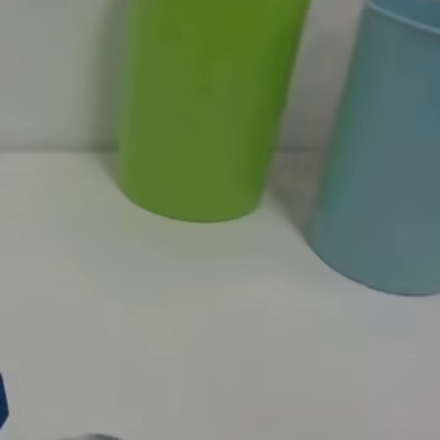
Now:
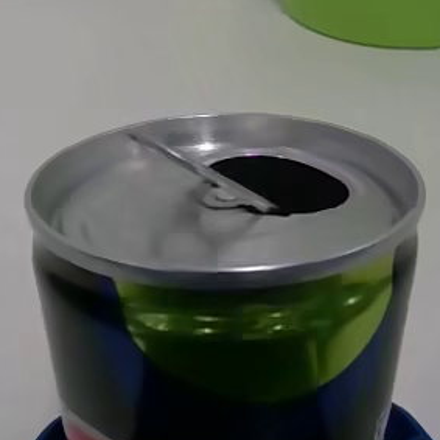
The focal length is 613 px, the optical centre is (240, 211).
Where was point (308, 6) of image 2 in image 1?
[136, 188]
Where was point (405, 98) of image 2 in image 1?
[200, 267]
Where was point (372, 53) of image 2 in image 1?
[180, 226]
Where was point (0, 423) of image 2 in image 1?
out of view
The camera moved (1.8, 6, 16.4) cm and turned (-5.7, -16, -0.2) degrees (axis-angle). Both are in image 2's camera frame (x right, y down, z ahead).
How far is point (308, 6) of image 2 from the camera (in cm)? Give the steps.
In image 1: (136, 188)
Lens distortion: small
Without the rotation = (136, 188) rotated by (5.7, 16, 0.2) degrees = (309, 126)
Disparity in y = 126 - 6 = 120 px
Pixels from centre = 126 - 211 = -85 px
Depth = (focal length * move down - pixels from centre * move ahead) / disparity = (613 * 6 - (-85) * 16.4) / 120 = (3678 - (-1394)) / 120 = 5072 / 120 = 42.3 cm
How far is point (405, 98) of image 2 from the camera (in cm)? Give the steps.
In image 1: (200, 267)
Lens distortion: small
Without the rotation = (200, 267) rotated by (5.7, 16, 0.2) degrees = (373, 206)
Disparity in y = 206 - 98 = 108 px
Pixels from centre = 206 - 211 = -5 px
Depth = (focal length * move down - pixels from centre * move ahead) / disparity = (613 * 6 - (-5) * 16.4) / 108 = (3678 - (-82)) / 108 = 3760 / 108 = 34.8 cm
